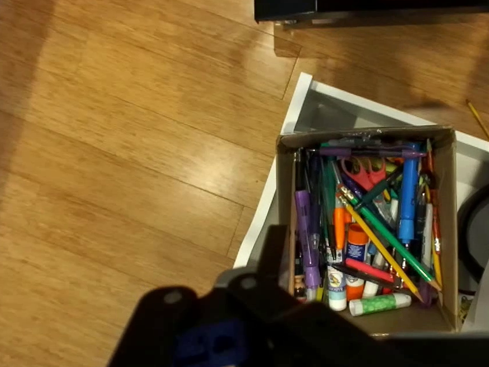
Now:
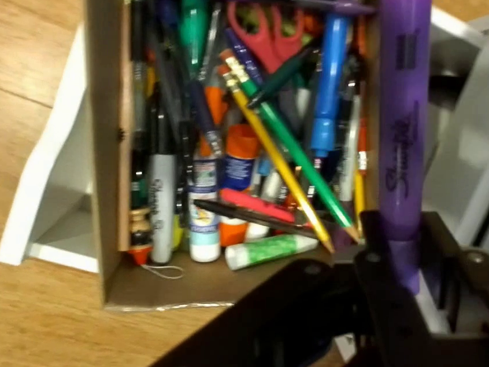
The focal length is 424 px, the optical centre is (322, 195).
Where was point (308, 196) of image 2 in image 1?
[402, 267]
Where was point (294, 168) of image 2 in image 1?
[391, 249]
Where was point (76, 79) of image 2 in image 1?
[266, 200]
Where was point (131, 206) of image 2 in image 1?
[295, 273]
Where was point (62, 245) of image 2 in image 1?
hidden
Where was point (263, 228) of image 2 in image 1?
[373, 289]
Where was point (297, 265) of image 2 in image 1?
on the gripper
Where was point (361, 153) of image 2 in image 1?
[436, 239]
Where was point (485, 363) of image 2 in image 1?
on the gripper
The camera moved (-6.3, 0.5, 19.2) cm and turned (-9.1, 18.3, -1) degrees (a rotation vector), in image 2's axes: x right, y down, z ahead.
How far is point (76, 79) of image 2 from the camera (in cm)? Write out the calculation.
Match in image 1: (266, 200)
Lens distortion: small
Corrected for the turn = (266, 200) rotated by (9.1, -18.3, 1) degrees = (115, 126)
Parallax in y = 126 - 79 = 47 px
Pixels from centre = 126 - 195 = -69 px
Depth = (focal length * move down - pixels from centre * move ahead) / parallax = (424 * 0.5 - (-69) * 19.2) / 47 = (212 - (-1324.8)) / 47 = 1536.8 / 47 = 32.7 cm
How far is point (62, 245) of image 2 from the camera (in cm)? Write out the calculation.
Match in image 1: hidden, so can't triangulate
Depth: about 35.6 cm
